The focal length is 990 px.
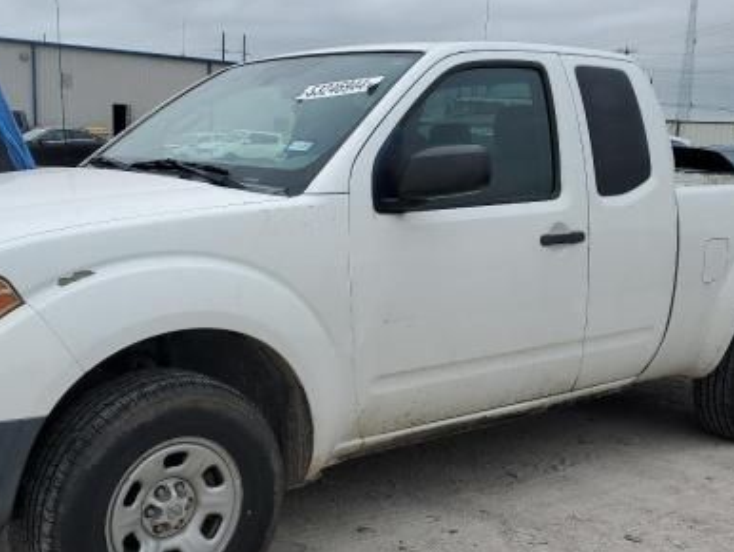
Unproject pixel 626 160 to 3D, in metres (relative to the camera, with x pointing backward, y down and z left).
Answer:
(-4.13, -0.46, -1.05)

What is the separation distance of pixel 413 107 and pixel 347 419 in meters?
1.08

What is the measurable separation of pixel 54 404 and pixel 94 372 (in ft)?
0.95

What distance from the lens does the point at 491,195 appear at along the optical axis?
3.65 meters

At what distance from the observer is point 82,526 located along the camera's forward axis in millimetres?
2552

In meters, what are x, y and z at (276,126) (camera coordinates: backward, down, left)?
(-3.55, -0.53, 0.32)

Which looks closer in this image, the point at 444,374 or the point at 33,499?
the point at 33,499

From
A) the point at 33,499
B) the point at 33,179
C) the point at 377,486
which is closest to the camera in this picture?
the point at 33,499

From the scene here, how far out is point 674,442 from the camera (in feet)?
16.2

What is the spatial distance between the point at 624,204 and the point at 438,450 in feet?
4.63

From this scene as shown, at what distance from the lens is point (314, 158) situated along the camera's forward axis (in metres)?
3.24

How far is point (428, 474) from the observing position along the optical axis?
4295 mm

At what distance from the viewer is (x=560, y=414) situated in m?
5.33

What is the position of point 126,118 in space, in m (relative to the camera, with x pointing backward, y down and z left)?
(-6.36, -1.01, 1.55)

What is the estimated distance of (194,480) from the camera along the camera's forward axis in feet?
9.26

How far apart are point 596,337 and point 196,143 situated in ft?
5.74

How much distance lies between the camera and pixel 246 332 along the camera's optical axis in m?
2.91

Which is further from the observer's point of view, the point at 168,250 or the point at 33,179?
the point at 33,179

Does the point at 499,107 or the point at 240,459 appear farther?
the point at 499,107

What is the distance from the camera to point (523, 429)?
501 cm

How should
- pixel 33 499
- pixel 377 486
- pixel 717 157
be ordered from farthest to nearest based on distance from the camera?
pixel 717 157 > pixel 377 486 > pixel 33 499

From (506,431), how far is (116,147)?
92.5 inches

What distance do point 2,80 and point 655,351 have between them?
3583cm
